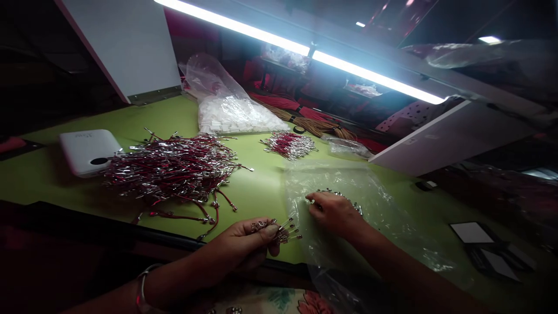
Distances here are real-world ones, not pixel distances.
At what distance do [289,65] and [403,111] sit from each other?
5.328ft

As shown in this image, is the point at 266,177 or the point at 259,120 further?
the point at 259,120

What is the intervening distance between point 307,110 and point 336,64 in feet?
1.453

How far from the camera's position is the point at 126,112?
411 millimetres

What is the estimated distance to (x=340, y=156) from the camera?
1.784 feet

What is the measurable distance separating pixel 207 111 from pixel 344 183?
1.674 ft

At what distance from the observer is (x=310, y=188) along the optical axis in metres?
0.375

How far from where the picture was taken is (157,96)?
0.483 meters

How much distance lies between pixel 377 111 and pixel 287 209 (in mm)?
2166

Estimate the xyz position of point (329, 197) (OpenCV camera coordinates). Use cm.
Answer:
(9.0, 10.1, 26.6)

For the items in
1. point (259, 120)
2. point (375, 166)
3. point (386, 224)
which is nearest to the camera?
point (386, 224)

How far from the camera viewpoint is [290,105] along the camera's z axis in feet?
2.241

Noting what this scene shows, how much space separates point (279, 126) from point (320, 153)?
0.210 m

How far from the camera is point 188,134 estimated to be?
1.408 ft

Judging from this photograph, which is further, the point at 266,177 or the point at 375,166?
the point at 375,166

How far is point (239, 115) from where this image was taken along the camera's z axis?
428mm

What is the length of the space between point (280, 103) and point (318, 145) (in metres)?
0.356

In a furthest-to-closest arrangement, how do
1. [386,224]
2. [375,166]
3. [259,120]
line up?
[375,166] → [259,120] → [386,224]

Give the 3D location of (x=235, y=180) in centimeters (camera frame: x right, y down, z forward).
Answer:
(-11.8, 6.8, 33.2)

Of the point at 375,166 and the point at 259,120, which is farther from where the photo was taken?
the point at 375,166

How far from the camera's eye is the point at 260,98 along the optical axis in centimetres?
70.0

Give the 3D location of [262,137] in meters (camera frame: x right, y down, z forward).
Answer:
(-0.076, -0.102, 0.484)

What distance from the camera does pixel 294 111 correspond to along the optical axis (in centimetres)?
71.1
